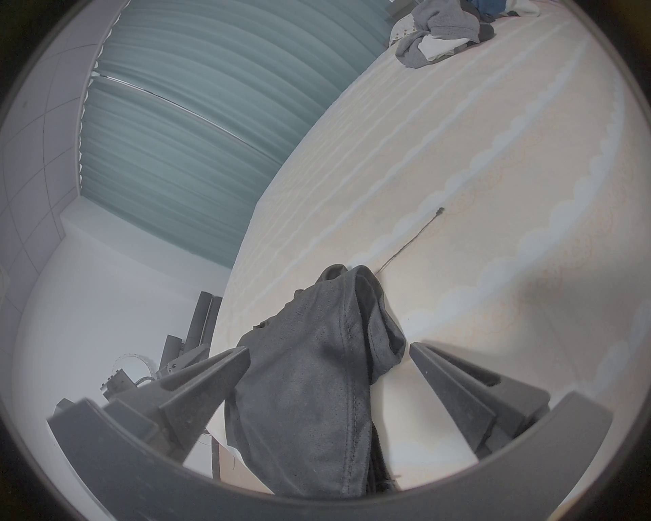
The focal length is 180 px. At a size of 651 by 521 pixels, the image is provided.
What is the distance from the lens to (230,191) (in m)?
1.56

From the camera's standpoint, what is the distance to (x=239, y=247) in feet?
6.88

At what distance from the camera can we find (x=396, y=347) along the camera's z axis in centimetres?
10.0

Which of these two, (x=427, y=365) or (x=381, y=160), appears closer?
(x=427, y=365)

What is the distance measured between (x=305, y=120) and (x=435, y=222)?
5.070 feet

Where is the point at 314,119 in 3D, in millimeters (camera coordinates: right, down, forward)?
(-84, -1134, 1177)

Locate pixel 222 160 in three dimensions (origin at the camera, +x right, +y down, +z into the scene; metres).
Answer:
(-0.930, -0.911, 1.331)

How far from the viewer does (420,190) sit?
13.6 centimetres

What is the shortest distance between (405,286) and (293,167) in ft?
2.46

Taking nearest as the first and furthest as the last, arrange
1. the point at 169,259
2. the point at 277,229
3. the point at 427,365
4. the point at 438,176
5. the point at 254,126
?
the point at 427,365
the point at 438,176
the point at 277,229
the point at 254,126
the point at 169,259

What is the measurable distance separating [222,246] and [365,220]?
91.04 inches

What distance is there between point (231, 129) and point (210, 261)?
67.70 inches

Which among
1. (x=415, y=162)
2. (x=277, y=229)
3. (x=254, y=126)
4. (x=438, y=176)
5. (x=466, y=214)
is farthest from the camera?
(x=254, y=126)

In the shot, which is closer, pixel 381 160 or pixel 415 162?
pixel 415 162

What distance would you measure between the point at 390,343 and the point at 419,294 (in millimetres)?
36

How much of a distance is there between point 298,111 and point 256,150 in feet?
1.60

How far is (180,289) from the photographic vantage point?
1875mm

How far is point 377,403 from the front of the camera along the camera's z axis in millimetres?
90

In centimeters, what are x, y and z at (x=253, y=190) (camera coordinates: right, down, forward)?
(-70.3, -69.0, 159.9)

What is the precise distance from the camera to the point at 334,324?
0.13 metres

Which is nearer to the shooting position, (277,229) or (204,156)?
(277,229)

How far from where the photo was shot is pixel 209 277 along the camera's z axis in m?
2.06

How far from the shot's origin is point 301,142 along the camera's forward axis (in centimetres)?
99.3
